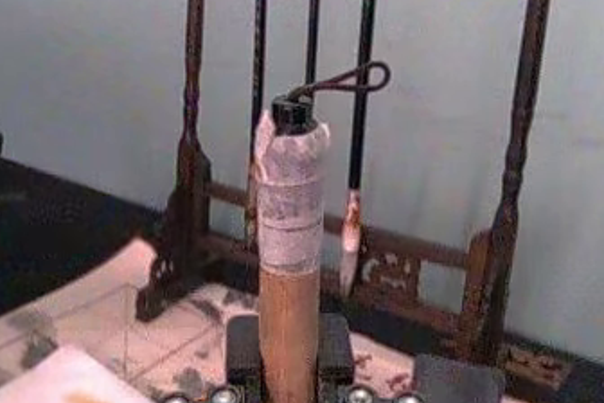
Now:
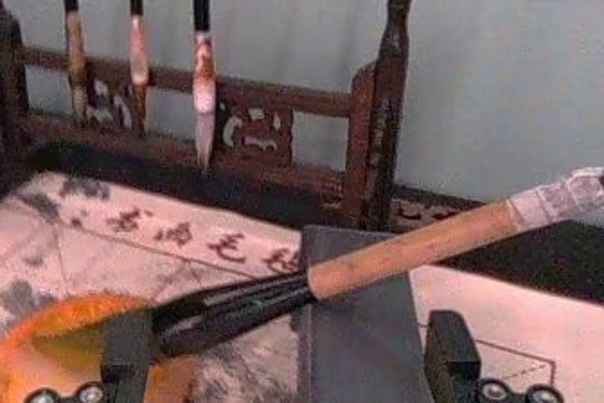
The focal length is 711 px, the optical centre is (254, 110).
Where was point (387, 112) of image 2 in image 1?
[497, 271]
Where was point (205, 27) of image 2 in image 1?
[357, 187]
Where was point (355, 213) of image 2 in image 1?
[466, 350]
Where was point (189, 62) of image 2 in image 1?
[341, 211]
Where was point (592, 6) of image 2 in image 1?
out of view
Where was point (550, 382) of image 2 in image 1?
out of view
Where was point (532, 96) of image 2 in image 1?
out of view
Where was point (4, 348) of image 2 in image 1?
out of view
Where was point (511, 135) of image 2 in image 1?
out of view
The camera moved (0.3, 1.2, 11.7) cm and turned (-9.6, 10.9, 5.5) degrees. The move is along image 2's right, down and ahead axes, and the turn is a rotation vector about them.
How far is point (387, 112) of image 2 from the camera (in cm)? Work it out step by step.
Match in image 1: (497, 271)
Lens distortion: small
Corrected for the turn = (497, 271) rotated by (9.6, -10.9, -5.5) degrees = (358, 129)
Shift in x = 358 - 387 = -29 px
Pixels from centre = 358 - 254 = 104 px
Depth = (focal length × move right - pixels from centre × move ahead) / shift = (711 × 0.3 - 104 × 11.7) / (-29) = (213.3 - 1216.8) / (-29) = -1003.5 / (-29) = 34.6 cm
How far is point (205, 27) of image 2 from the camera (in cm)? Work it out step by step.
Match in image 1: (357, 187)
Lens distortion: small
Corrected for the turn = (357, 187) rotated by (9.6, -10.9, -5.5) degrees = (222, 64)
Shift in y = 64 - 27 = 37 px
Pixels from centre = 64 - 110 = -46 px
Depth = (focal length × move down - pixels from centre × move ahead) / shift = (711 × 1.2 - (-46) × 11.7) / 37 = (853.2 - (-538.2)) / 37 = 1391.4 / 37 = 37.6 cm
